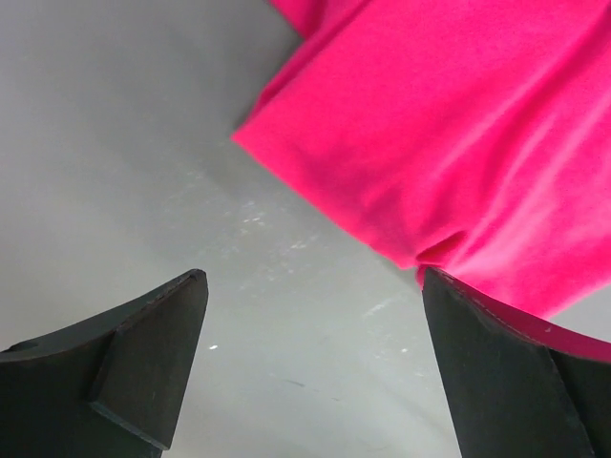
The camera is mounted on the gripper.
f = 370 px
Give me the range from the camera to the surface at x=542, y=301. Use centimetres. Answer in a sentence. The depth is 17.1 cm.
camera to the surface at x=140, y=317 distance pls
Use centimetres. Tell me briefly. Estimated at 9.5 cm.
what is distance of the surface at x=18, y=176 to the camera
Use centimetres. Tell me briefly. Depth: 17.0 cm.
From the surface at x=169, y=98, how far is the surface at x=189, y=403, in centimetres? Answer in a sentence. I get 20.4 cm.
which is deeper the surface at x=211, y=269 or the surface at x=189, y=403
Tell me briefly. The surface at x=189, y=403, I'd say.
